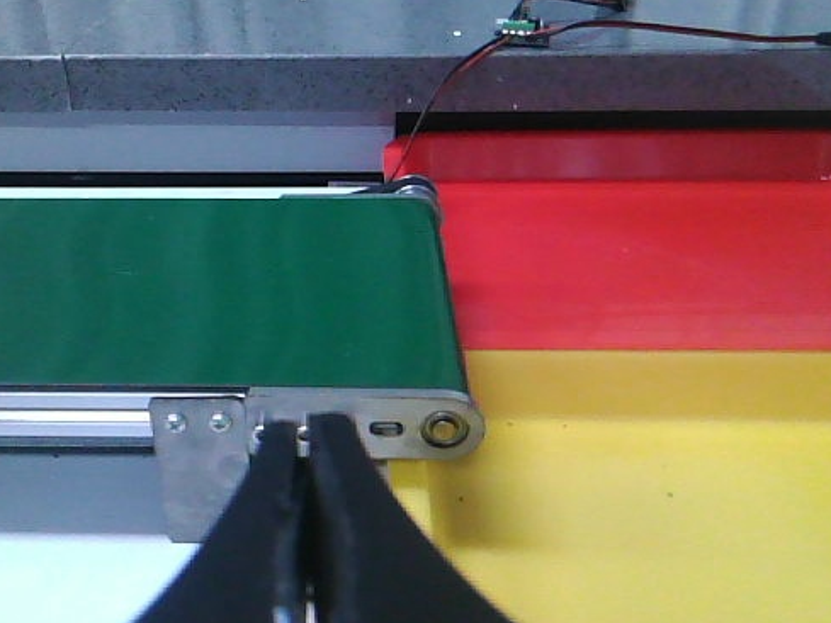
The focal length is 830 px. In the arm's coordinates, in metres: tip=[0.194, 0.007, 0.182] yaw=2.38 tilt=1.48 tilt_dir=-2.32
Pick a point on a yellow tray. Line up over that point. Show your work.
Yellow tray: pixel (665, 515)
Spot straight below the gripper: below the picture
Gap right in the picture ≈ 0.112 m
Gap up in the picture ≈ 0.147 m
Picture right, in the arm's axes = (cos(yaw), sin(yaw)) = (cos(2.38), sin(2.38)) = (-0.724, 0.690)
Picture up, in the arm's axes = (-sin(yaw), cos(yaw)) = (-0.690, -0.724)
Move = gap right × picture right + gap up × picture up = 0.112 × (-0.724, 0.690) + 0.147 × (-0.690, -0.724) = (-0.183, -0.029) m
Target = tip + move = (0.194, 0.007) + (-0.183, -0.029) = (0.011, -0.022) m
Distance to move = √((-0.183)² + (-0.029)²) = 0.185 m
Lined up before the move (within 0.02 m)? 0.185 ≥ 0.02, so no
